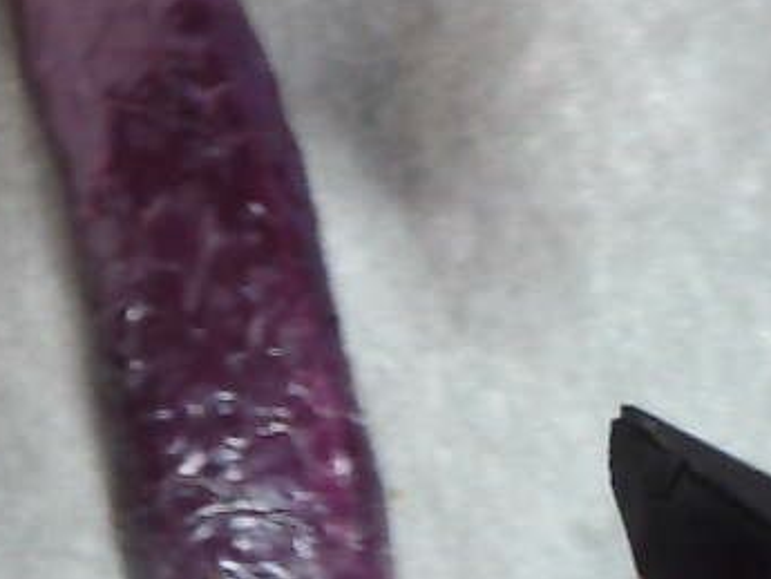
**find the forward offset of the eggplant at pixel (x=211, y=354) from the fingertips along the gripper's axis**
12 millimetres

